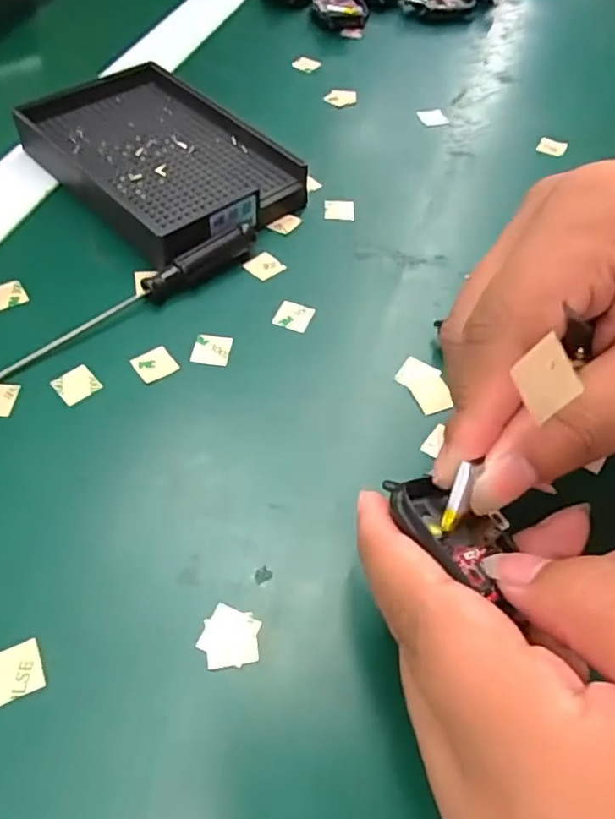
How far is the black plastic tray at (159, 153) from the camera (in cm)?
32.3
